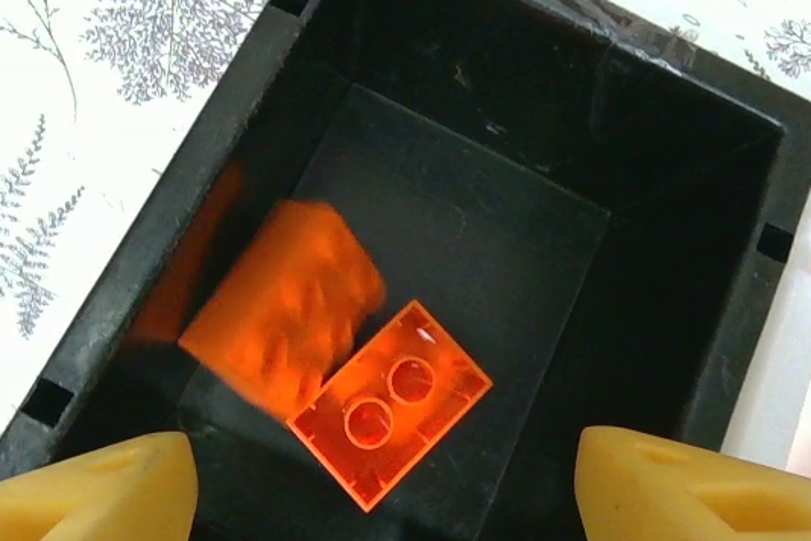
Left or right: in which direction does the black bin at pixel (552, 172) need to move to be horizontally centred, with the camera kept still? left
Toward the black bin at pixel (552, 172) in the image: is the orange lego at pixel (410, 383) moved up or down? up
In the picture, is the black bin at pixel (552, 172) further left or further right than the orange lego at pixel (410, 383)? right
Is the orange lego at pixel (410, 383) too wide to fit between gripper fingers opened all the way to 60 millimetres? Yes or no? no
